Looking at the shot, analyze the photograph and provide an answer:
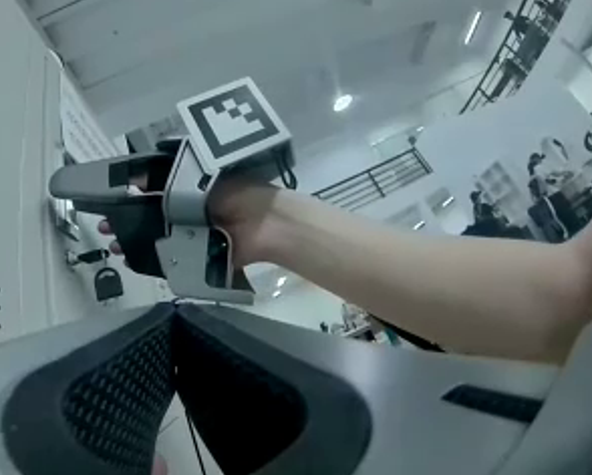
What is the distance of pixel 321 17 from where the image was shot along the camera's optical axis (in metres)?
1.558

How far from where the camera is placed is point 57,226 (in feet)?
0.673

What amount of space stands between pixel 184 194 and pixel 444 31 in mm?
6478

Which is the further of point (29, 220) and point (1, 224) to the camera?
point (29, 220)

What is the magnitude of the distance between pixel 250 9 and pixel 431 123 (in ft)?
21.005

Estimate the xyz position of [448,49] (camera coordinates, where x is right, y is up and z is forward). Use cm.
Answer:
(320.3, 331.0, 536.0)

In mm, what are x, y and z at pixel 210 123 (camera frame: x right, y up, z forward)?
(-55, 76, 190)

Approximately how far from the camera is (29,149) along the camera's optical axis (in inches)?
7.15

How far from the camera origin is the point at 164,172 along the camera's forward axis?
0.663 feet

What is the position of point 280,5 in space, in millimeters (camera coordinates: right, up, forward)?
(12, 1282, 1437)

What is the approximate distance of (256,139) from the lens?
0.194 m

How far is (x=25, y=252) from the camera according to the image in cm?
15.5

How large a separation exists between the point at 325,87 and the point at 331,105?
1.621ft

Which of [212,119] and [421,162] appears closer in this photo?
[212,119]

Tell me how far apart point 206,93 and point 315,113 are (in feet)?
18.385

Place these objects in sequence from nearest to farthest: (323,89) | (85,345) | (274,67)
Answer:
(85,345), (274,67), (323,89)

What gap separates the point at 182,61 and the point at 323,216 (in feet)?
5.083

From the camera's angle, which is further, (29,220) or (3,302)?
(29,220)

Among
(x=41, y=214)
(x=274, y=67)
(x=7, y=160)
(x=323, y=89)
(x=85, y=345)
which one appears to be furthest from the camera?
(x=323, y=89)

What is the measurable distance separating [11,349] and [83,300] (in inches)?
7.77

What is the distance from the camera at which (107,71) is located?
122.9cm

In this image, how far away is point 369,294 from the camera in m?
0.243

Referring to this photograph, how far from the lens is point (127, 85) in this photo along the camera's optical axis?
127.1 centimetres
